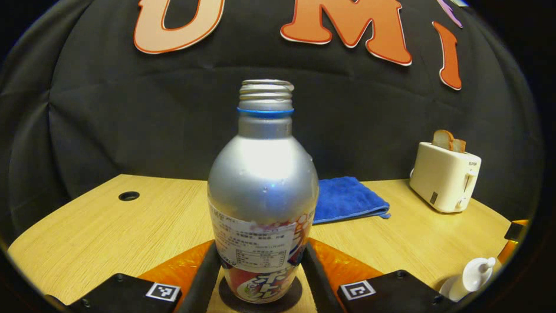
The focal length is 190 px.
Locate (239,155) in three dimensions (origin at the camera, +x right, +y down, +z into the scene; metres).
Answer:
(-0.017, 0.000, 0.084)

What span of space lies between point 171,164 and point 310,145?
1.068ft

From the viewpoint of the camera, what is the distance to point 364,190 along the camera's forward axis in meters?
0.372

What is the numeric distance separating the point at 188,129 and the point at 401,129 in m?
0.525

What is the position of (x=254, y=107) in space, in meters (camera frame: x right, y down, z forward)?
(-0.010, -0.025, 0.080)

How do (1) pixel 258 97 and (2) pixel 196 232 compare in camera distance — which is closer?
(1) pixel 258 97

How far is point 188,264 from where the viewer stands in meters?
0.090

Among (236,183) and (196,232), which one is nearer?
(236,183)

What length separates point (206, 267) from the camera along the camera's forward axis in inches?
3.59

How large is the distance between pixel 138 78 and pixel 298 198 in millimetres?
453

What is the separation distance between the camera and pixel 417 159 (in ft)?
1.437

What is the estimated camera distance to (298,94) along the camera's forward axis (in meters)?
0.358

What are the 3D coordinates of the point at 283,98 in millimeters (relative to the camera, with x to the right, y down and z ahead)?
(3, -30, 83)

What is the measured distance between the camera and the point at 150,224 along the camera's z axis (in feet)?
0.764

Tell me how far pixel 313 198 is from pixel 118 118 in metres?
0.487

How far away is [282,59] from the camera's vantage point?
0.328m

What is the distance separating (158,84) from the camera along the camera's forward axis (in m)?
0.321

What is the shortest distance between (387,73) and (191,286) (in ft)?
1.719

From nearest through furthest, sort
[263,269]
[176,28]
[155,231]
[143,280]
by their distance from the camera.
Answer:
[143,280] < [263,269] < [155,231] < [176,28]

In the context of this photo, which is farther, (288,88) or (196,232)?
(196,232)

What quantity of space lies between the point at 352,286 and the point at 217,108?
14.93 inches

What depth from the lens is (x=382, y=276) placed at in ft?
0.224

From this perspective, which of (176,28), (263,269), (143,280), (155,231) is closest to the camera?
(143,280)
